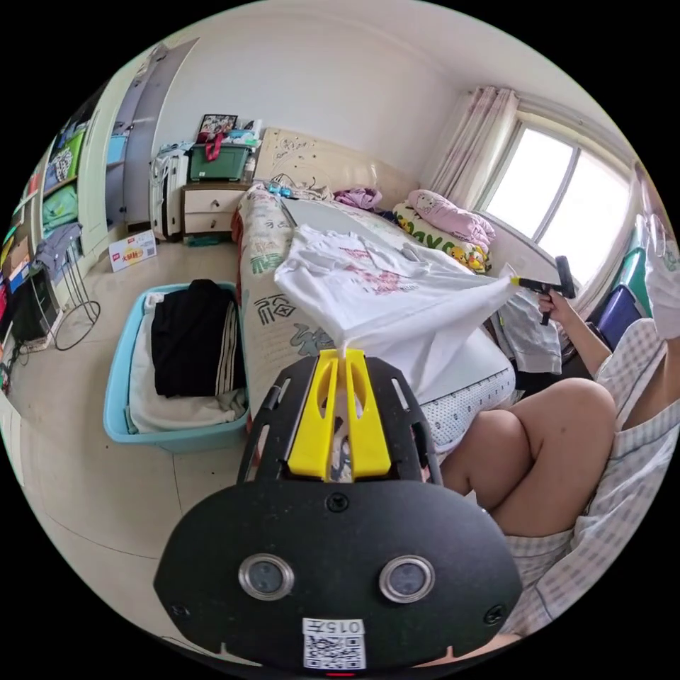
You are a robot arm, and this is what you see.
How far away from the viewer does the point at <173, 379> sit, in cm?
41.4
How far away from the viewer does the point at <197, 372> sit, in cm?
46.2
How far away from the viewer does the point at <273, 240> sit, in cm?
63.9
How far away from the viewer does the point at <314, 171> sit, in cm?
173.5
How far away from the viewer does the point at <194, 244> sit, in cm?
139.7
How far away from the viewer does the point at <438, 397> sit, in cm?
30.1
